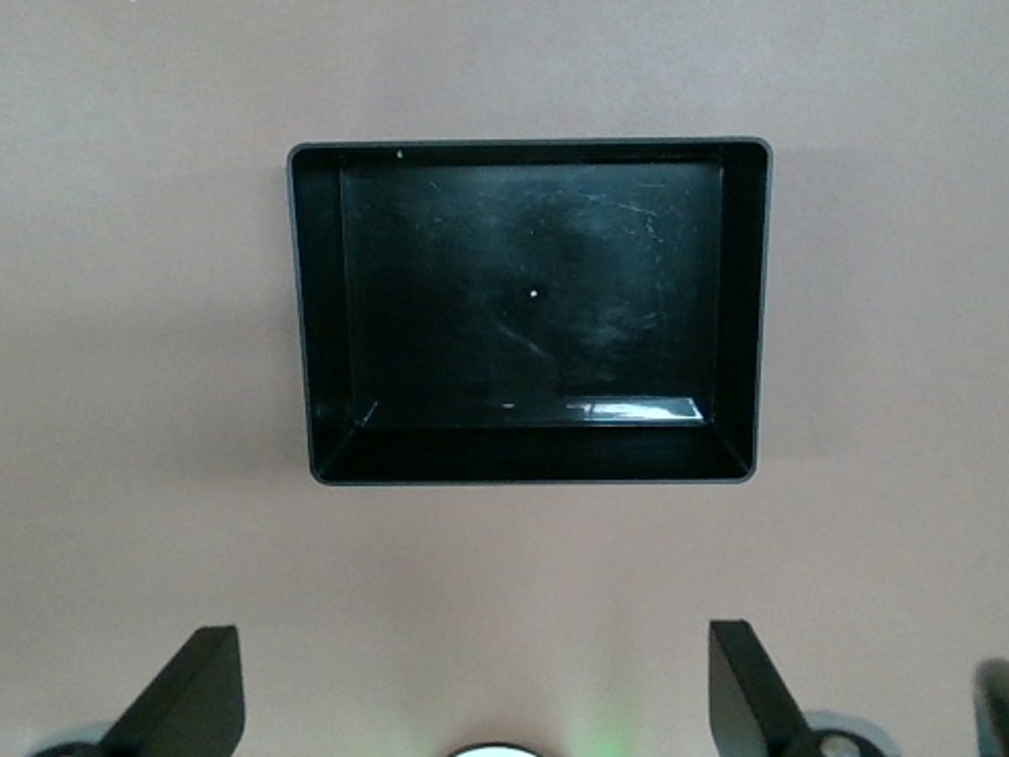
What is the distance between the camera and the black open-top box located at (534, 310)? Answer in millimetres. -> 647 mm
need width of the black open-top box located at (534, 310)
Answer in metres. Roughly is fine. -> 0.33 m
